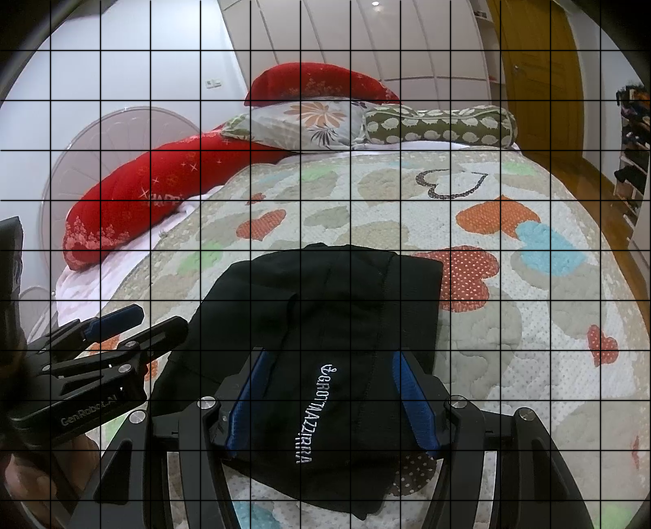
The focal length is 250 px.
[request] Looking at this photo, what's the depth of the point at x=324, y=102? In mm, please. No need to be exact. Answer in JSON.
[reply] {"value_mm": 654}
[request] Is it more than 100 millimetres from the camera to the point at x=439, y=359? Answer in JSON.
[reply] {"value": true}
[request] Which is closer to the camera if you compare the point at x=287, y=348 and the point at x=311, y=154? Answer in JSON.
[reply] {"value": "point at x=287, y=348"}
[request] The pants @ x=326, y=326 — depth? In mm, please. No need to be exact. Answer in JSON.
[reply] {"value_mm": 161}
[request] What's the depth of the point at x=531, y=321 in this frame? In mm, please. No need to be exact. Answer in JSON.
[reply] {"value_mm": 152}
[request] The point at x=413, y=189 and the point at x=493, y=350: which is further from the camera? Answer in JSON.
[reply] {"value": "point at x=413, y=189"}
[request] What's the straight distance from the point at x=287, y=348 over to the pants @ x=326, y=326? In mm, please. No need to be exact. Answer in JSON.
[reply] {"value_mm": 30}
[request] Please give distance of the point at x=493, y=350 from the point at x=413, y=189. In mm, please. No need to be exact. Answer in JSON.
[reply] {"value_mm": 277}
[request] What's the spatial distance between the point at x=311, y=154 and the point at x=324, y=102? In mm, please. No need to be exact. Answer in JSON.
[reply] {"value_mm": 219}
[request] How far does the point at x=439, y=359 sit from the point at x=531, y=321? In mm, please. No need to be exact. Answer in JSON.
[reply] {"value_mm": 89}
